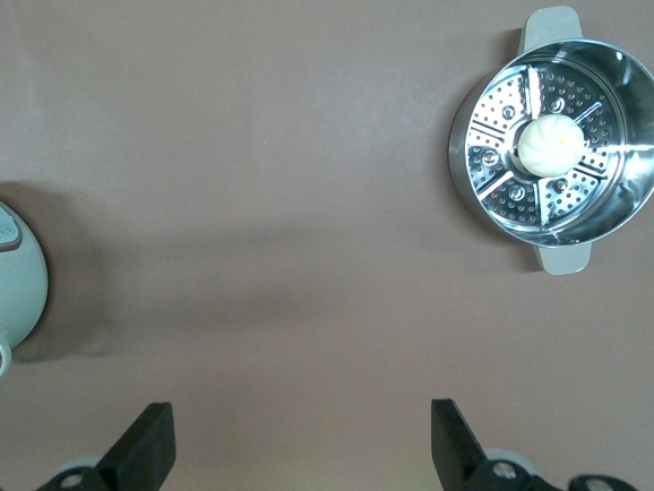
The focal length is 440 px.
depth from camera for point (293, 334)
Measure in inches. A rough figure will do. Depth: 25 in.
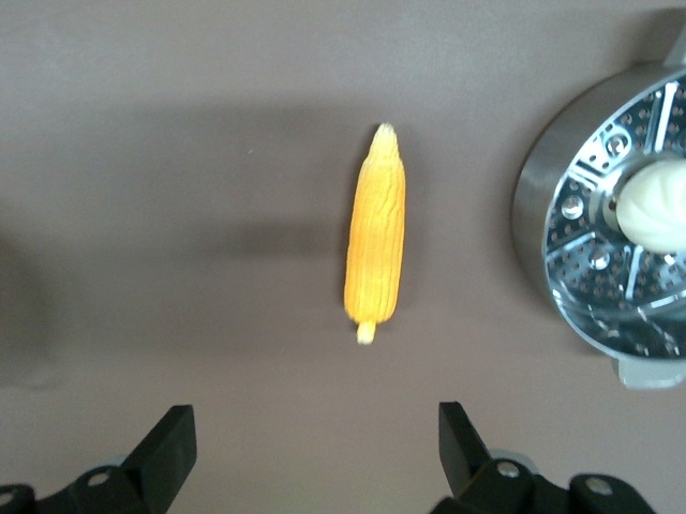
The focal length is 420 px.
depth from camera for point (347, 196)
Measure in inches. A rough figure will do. Depth: 15 in.
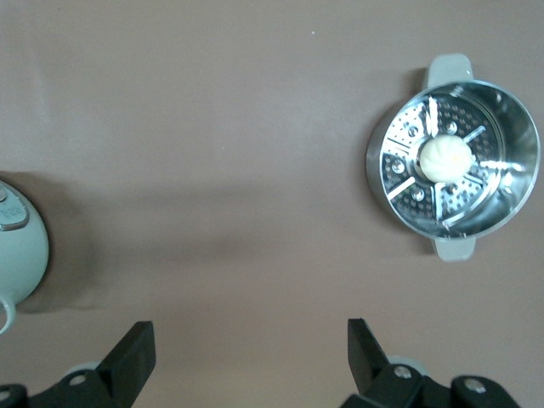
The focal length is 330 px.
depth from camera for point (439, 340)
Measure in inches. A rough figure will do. Depth: 24 in.
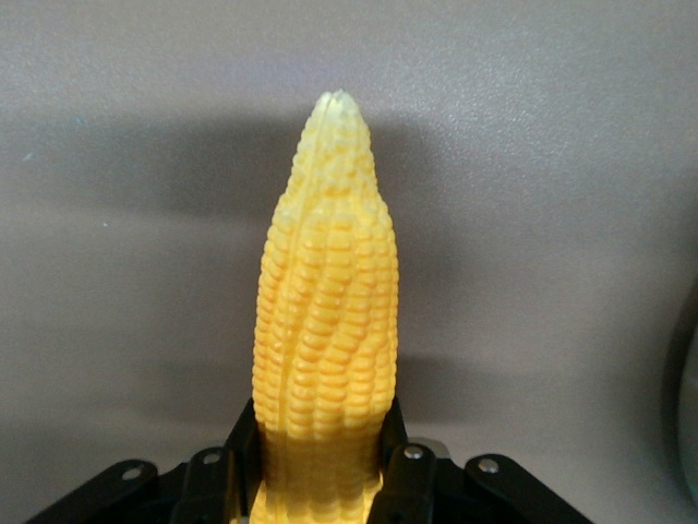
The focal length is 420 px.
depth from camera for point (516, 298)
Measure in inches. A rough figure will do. Depth: 6 in.
